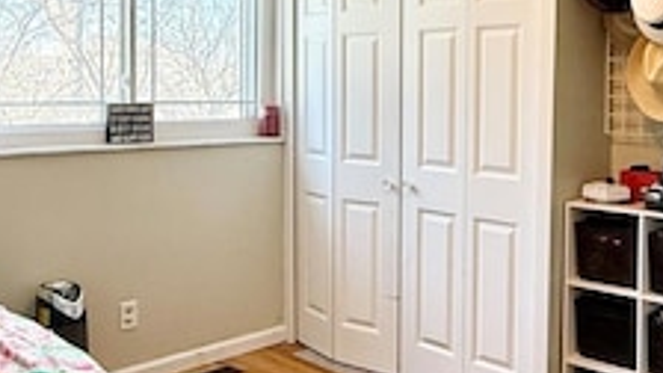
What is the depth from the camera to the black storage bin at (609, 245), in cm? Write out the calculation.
Opposite edges: (605, 212), (605, 284)
Physical size parallel to the image plane ≈ 25.9 cm
Size in the image = 284 - 212 = 72 px
Focal length ≈ 780 px
Depth = focal length × physical size / size in the image = 780 × 25.9 / 72 = 280.6 cm
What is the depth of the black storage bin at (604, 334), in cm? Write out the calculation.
Opposite edges: (604, 293), (604, 363)
Physical size parallel to the image plane ≈ 25.2 cm
Size in the image = 363 - 293 = 70 px
Depth = focal length × physical size / size in the image = 780 × 25.2 / 70 = 280.8 cm
